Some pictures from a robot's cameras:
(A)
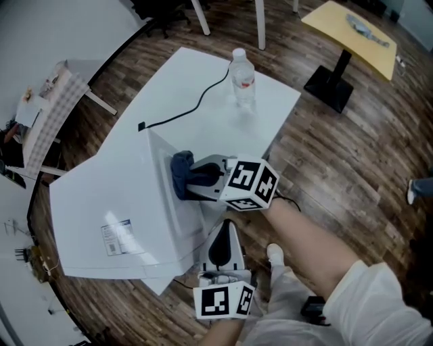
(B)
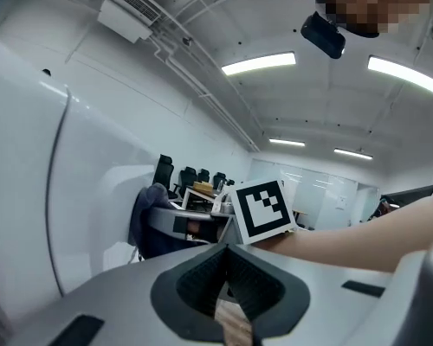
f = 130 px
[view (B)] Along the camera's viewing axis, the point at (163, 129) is 2.74 m out.
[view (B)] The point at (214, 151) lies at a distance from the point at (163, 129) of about 1.83 m.
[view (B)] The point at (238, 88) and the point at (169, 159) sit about 2.86 m from each other.
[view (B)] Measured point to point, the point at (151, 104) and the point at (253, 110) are 3.41 m apart.
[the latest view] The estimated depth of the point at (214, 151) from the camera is 4.16 m.
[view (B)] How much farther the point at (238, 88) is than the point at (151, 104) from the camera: 1.12 m.
